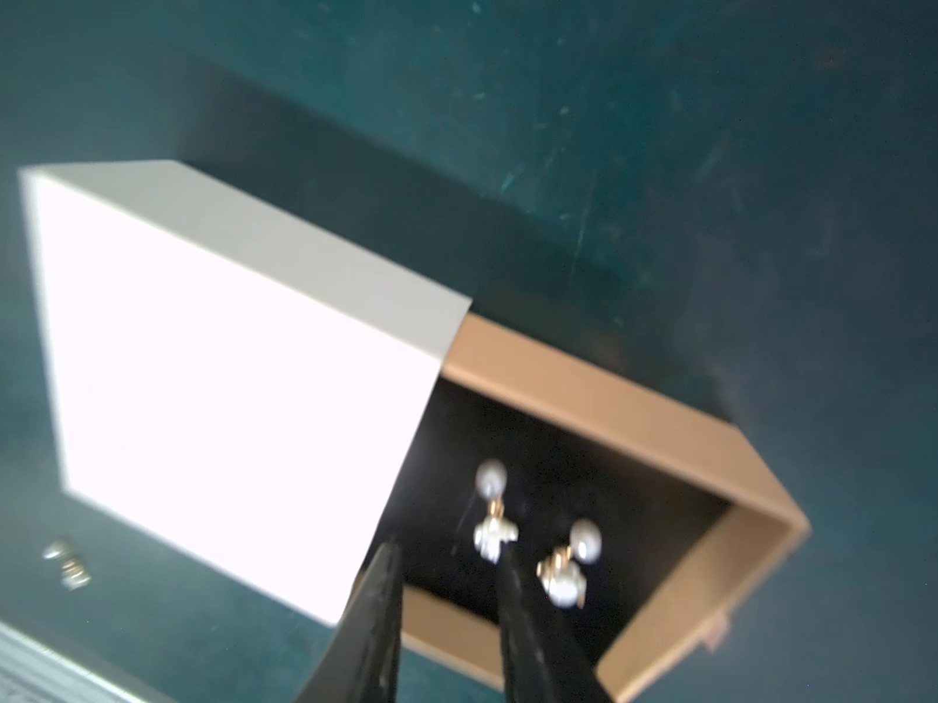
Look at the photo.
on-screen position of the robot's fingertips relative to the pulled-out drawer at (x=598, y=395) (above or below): below
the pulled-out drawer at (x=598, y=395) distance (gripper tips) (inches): 2.2
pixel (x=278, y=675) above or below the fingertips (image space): below
